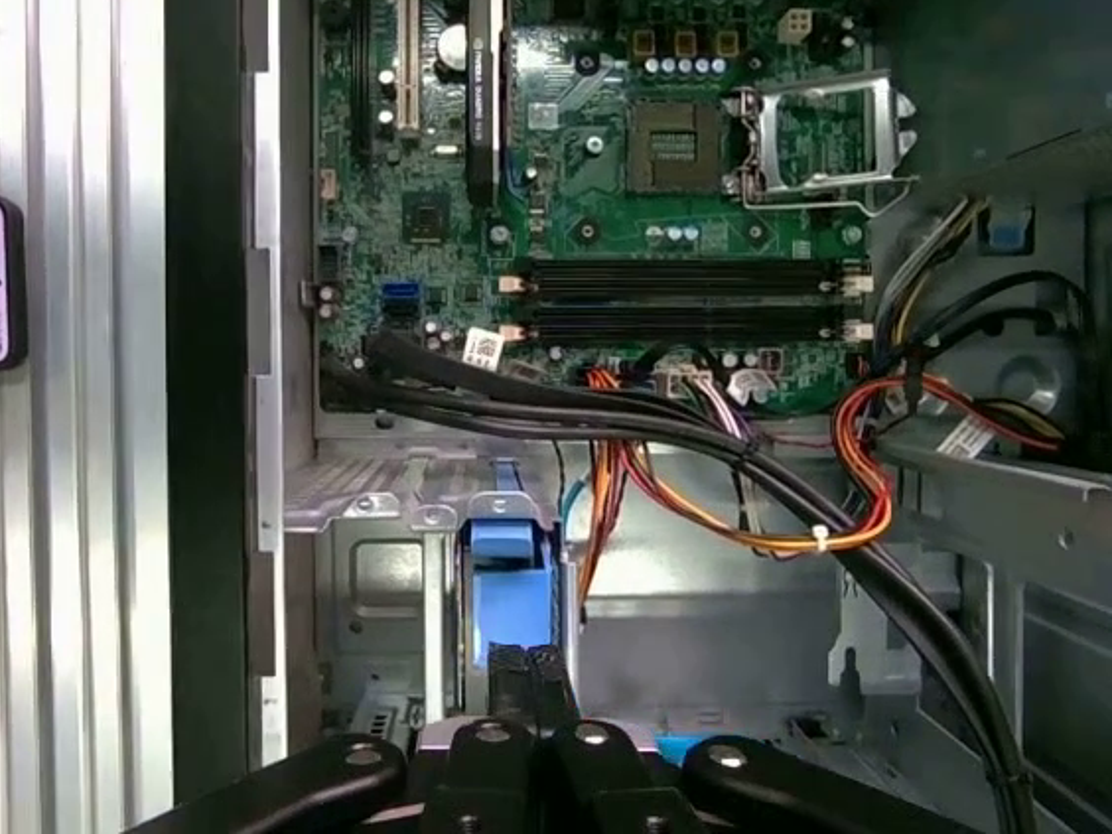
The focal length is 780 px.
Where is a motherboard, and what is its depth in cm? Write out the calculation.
Pixel: (549, 56)
Edges: (319, 147), (879, 151)
Size in pixels = sqrt((879 - 319)**2 + (151 - 147)**2) = 560 px
Actual size ~ 24.4 cm
Distance = focal length * actual size / size in pixels = 780 * 24.4 / 560 = 34.0 cm
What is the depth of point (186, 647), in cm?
18.9
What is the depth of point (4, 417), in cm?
36.1
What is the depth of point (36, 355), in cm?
36.0
